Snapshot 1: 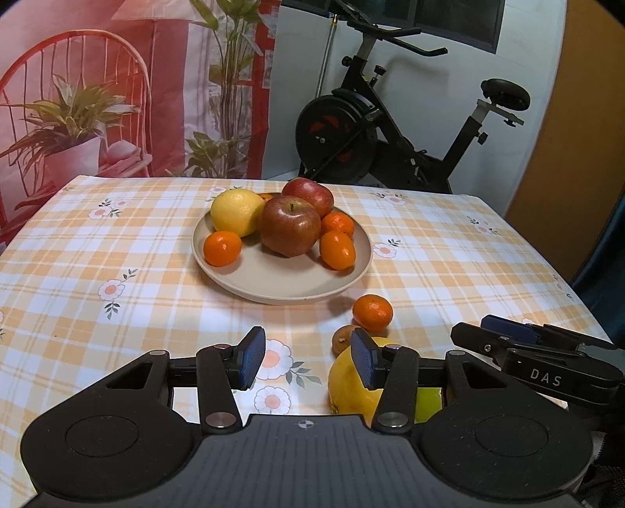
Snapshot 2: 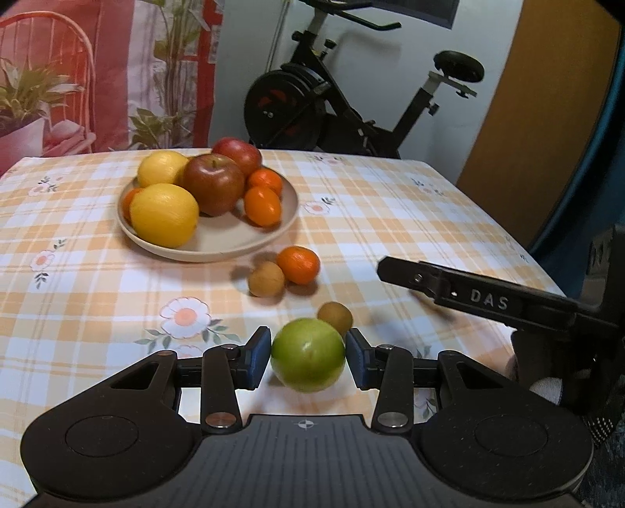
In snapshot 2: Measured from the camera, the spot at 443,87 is 1.062 m away.
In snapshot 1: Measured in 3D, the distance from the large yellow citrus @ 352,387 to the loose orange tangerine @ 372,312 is 0.087 m.
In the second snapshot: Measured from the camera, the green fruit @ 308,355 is 0.132 m away.
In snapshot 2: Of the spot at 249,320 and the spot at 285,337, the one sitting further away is the spot at 249,320.
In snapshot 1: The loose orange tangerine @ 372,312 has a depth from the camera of 0.244 m.
